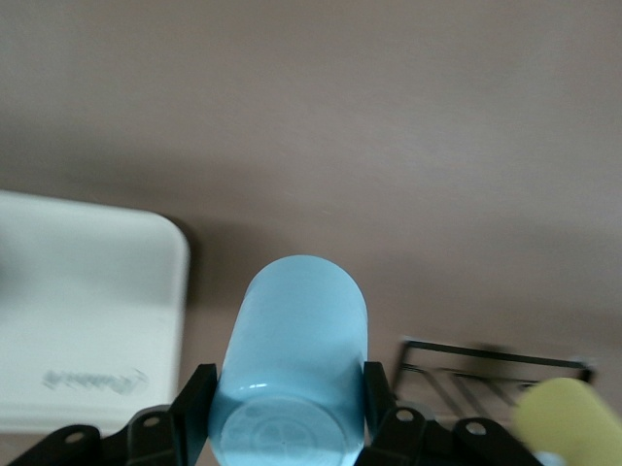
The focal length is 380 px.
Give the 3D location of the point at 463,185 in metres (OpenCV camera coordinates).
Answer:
(0.146, -0.050, 0.368)

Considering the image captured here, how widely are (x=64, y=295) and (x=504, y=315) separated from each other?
440mm

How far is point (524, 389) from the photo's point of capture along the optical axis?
43.3 centimetres

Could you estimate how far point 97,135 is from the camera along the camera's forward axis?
1.029 feet

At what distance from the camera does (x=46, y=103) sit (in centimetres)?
30.3

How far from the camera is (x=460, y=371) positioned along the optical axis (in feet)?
1.362

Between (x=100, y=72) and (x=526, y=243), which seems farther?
(x=526, y=243)

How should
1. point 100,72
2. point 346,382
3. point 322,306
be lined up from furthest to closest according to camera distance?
point 100,72, point 322,306, point 346,382

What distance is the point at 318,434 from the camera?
0.403 feet

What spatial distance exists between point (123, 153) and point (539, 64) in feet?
1.271

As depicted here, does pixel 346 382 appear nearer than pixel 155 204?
Yes

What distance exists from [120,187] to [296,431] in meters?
0.281

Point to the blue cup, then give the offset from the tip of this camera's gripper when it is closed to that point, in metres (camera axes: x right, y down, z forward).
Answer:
[302, 335], offset (0.006, -0.026, -0.024)

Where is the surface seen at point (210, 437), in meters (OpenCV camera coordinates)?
(-0.036, 0.069, 0.130)

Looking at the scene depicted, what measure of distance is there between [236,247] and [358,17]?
0.228 metres

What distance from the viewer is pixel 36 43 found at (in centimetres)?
29.3

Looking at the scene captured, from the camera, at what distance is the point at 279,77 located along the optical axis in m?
0.323

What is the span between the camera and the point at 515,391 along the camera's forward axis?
0.432 meters
